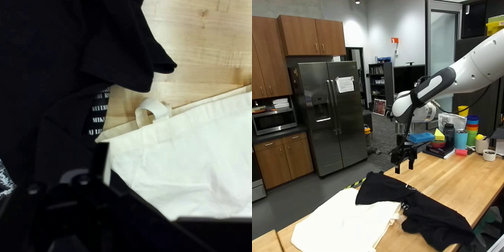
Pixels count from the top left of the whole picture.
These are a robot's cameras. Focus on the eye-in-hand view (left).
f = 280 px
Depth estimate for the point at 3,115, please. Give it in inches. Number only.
13.0

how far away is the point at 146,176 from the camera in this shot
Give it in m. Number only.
0.401

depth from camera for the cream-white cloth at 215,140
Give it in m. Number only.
0.431

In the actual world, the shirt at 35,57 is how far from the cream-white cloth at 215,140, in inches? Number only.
11.3

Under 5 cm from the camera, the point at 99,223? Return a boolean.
False

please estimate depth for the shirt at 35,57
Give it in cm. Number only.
31.4

